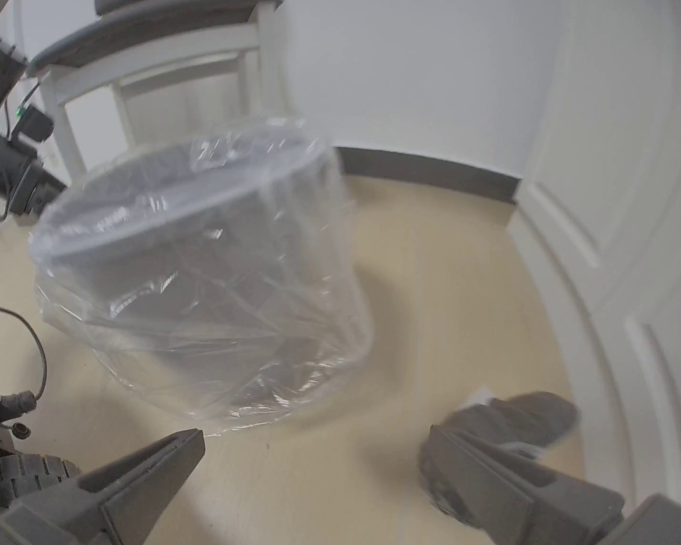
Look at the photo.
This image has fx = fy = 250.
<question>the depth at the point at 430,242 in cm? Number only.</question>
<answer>53.3</answer>
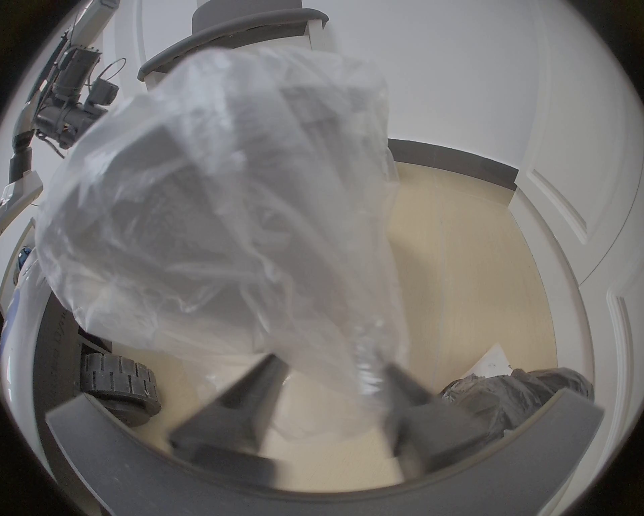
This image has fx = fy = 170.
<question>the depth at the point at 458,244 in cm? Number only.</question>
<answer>30.6</answer>
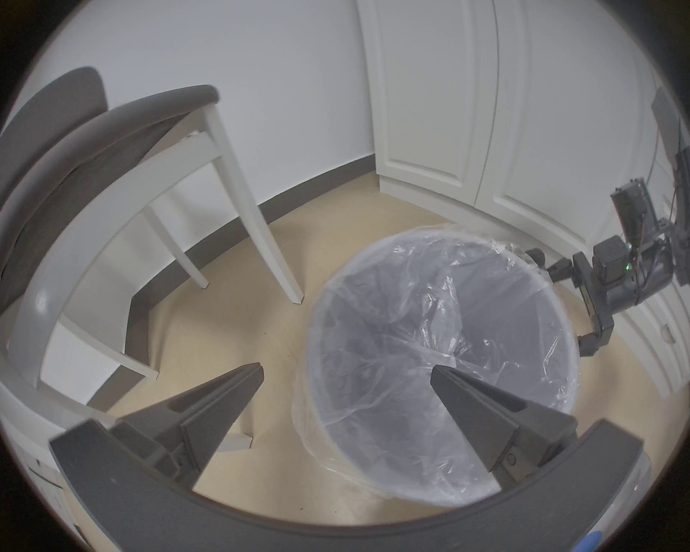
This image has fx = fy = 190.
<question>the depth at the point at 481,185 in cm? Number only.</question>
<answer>40.4</answer>
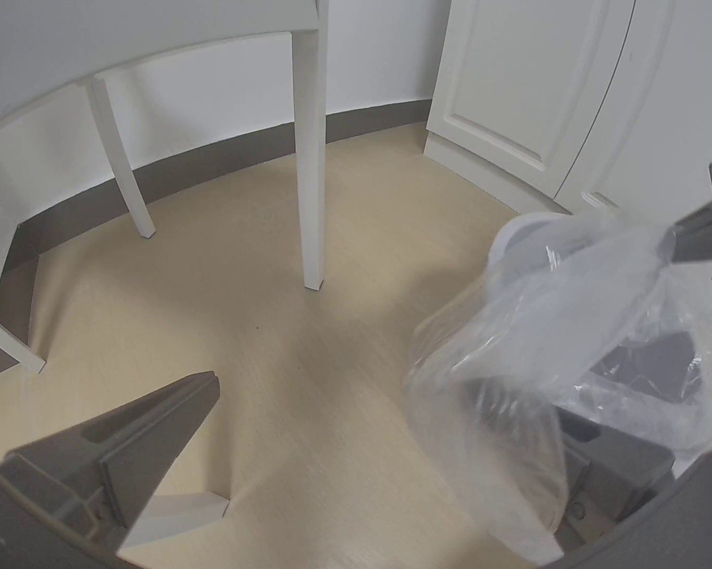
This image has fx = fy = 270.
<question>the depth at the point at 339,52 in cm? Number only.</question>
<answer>54.8</answer>
